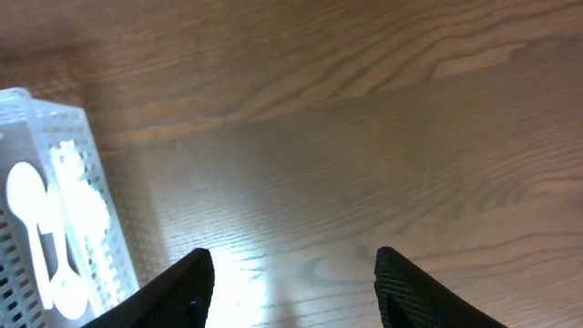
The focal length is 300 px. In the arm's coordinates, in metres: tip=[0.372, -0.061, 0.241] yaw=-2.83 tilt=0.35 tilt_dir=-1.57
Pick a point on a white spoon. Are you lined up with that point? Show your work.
White spoon: at (25, 186)
Spot straight below the gripper: (265, 171)
Gap right in the picture ≈ -0.261 m
Gap up in the picture ≈ -0.015 m
Picture right, in the arm's axes = (cos(yaw), sin(yaw)) = (cos(-2.83), sin(-2.83)) = (-0.952, -0.307)
Picture up, in the arm's axes = (-sin(yaw), cos(yaw)) = (0.307, -0.952)
Move = gap right · picture right + gap up · picture up = -0.261 · (-0.952, -0.307) + (-0.015) · (0.307, -0.952) = (0.244, 0.094) m
New position = tip + move = (0.372, -0.061) + (0.244, 0.094) = (0.616, 0.033) m
Distance to move = √(0.244² + 0.094²) = 0.261 m
Lined up (within 0.02 m)? 0.261 ≥ 0.02, so no
